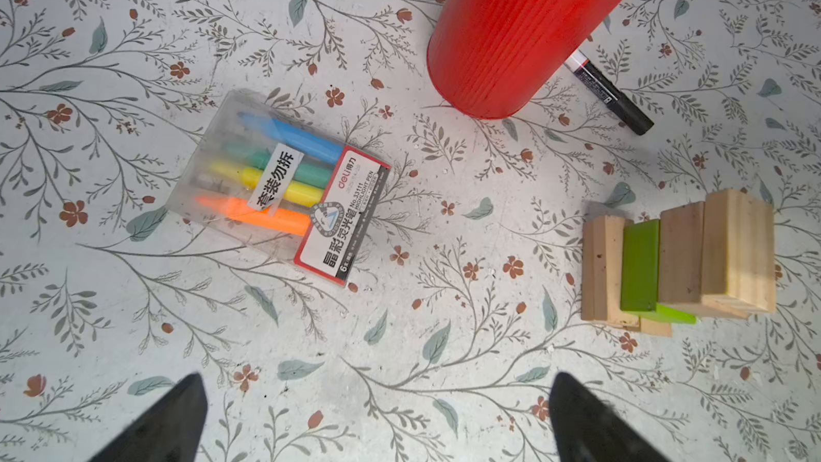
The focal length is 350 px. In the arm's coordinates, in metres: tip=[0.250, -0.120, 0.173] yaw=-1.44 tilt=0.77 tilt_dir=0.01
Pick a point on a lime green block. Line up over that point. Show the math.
Lime green block: pixel (639, 284)
Spot straight below the gripper: (346, 344)
Gap right in the picture ≈ 0.200 m
Gap up in the picture ≈ 0.036 m
Picture right, in the arm's axes = (cos(yaw), sin(yaw)) = (cos(-1.44), sin(-1.44)) = (0.130, -0.991)
Picture up, in the arm's axes = (-sin(yaw), cos(yaw)) = (0.991, 0.130)
Move = gap right × picture right + gap up × picture up = 0.200 × (0.130, -0.991) + 0.036 × (0.991, 0.130) = (0.062, -0.194) m
Goal = tip + move = (0.250, -0.120) + (0.062, -0.194) = (0.312, -0.314) m
Length of the move = √(0.062² + (-0.194)²) = 0.204 m
Lined up to begin with (within 0.02 m)? 0.204 ≥ 0.02, so no
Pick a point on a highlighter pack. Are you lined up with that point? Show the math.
Highlighter pack: pixel (275, 184)
Spot straight below the gripper: (346, 344)
Gap right in the picture ≈ -0.054 m
Gap up in the picture ≈ 0.104 m
Picture right, in the arm's axes = (cos(yaw), sin(yaw)) = (cos(-1.44), sin(-1.44)) = (0.130, -0.991)
Picture up, in the arm's axes = (-sin(yaw), cos(yaw)) = (0.991, 0.130)
Move = gap right × picture right + gap up × picture up = -0.054 × (0.130, -0.991) + 0.104 × (0.991, 0.130) = (0.096, 0.067) m
Goal = tip + move = (0.250, -0.120) + (0.096, 0.067) = (0.346, -0.053) m
Length of the move = √(0.096² + 0.067²) = 0.117 m
Lined up (within 0.02 m)? 0.117 ≥ 0.02, so no
